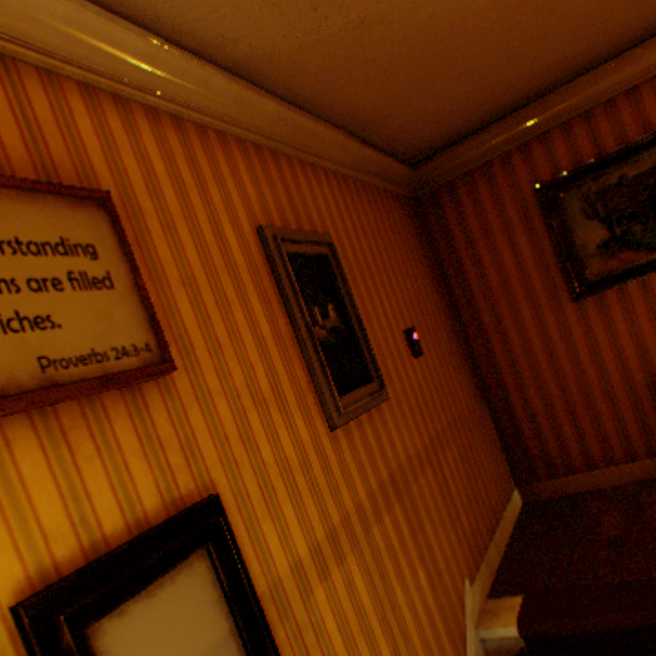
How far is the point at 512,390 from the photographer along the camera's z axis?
533 centimetres

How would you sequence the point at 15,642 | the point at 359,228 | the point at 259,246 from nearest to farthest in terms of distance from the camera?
the point at 15,642 → the point at 259,246 → the point at 359,228

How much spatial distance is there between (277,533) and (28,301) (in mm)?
1198

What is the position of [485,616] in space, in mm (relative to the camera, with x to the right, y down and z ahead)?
(980, 1803, 3453)

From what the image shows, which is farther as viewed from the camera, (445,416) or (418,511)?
(445,416)

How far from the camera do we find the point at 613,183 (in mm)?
4928

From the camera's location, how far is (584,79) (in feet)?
16.0

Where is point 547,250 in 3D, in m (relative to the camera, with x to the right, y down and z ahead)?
(1.82, -0.60, 5.16)

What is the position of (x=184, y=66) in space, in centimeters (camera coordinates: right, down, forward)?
(-59, -104, 255)

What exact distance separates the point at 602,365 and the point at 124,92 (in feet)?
14.1

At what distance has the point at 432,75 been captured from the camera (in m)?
3.81

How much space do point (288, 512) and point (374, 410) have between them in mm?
1150

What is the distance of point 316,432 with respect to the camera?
8.52 feet

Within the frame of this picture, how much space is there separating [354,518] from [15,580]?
1.67 meters

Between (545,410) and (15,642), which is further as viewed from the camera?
(545,410)

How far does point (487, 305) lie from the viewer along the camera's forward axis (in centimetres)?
538

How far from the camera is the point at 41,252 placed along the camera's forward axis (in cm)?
153

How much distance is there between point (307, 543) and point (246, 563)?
398 mm

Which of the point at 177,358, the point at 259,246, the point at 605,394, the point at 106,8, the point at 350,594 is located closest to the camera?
the point at 177,358

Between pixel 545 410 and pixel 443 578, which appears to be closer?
pixel 443 578

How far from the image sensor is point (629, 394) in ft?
16.3

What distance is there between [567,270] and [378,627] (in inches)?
142

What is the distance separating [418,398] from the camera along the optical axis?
12.9ft
